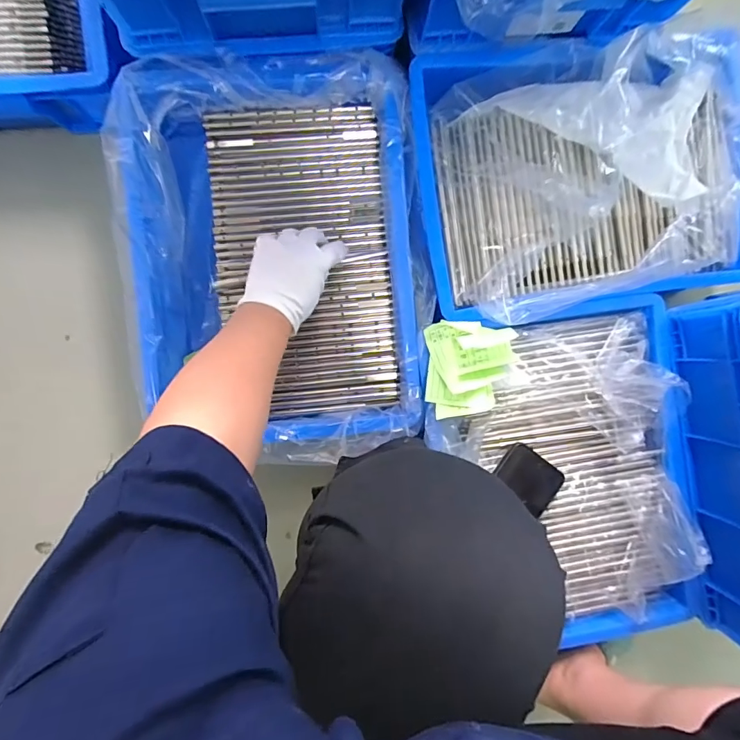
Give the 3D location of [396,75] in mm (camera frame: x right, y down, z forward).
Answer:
(30, -330, 489)

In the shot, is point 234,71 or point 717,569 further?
point 717,569

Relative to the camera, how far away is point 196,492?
220 mm

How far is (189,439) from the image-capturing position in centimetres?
25.3

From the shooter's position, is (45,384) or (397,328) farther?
(45,384)

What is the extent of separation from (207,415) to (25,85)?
1.532ft

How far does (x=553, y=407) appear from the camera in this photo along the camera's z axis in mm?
516

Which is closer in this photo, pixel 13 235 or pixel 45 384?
pixel 13 235

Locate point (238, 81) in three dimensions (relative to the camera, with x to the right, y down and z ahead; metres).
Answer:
(-0.141, -0.311, 0.470)

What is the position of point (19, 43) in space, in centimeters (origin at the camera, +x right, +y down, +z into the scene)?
(-37.1, -34.6, 46.3)

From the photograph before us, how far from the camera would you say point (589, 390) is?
19.68 inches

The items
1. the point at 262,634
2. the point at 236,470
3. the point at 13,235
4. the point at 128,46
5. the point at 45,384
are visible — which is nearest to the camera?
the point at 262,634

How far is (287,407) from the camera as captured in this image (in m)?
0.526

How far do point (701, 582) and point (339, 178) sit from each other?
2.202 feet

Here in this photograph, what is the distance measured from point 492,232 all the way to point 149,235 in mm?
387

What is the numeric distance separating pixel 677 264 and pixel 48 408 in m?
0.975

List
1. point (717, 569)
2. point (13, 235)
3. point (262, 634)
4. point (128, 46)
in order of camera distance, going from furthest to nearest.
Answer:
point (13, 235)
point (717, 569)
point (128, 46)
point (262, 634)

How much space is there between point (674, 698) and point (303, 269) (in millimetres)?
558

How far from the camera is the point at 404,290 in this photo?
502 mm

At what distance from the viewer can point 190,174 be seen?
0.576 metres

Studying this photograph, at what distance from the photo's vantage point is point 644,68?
50.6cm

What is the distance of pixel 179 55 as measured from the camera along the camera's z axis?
46.0cm

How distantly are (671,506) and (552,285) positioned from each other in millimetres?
298
